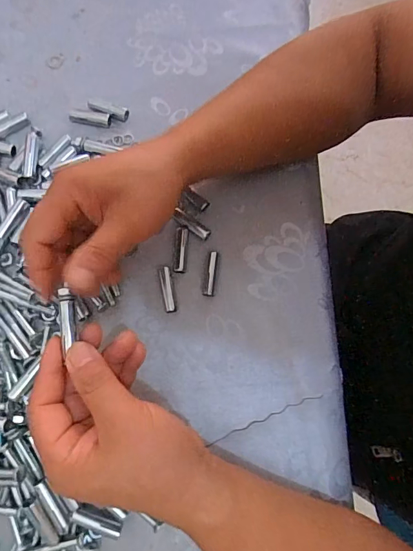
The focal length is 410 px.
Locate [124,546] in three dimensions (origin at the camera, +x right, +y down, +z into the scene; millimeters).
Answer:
(-64, 210, 315)

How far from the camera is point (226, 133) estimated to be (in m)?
0.315

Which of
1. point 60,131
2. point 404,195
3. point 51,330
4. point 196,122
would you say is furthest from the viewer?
point 404,195

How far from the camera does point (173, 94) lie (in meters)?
0.406

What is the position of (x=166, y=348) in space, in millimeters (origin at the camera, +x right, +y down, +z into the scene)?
(-34, 62, 347)

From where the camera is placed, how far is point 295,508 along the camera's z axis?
0.271 meters

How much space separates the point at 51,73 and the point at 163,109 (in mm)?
122

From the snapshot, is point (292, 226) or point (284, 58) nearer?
point (284, 58)

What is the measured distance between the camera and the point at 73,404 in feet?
0.886

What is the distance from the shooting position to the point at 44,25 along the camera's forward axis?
0.427 m

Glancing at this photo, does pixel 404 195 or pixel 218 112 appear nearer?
pixel 218 112

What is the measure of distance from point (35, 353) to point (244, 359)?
17.5 cm

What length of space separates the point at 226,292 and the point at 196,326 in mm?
40

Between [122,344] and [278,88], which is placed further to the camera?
[278,88]

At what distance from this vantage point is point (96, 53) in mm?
418

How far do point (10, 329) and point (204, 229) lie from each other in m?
0.187

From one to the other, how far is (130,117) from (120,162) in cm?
14.2

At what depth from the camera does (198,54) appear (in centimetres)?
41.9

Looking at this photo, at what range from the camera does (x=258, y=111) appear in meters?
0.320

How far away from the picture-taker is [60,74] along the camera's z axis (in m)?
0.413

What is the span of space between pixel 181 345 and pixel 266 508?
0.140 m

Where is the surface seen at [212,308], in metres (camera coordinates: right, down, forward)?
(0.005, 0.029, 0.355)

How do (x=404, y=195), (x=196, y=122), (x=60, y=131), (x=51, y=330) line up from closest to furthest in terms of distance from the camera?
(x=196, y=122) → (x=51, y=330) → (x=60, y=131) → (x=404, y=195)
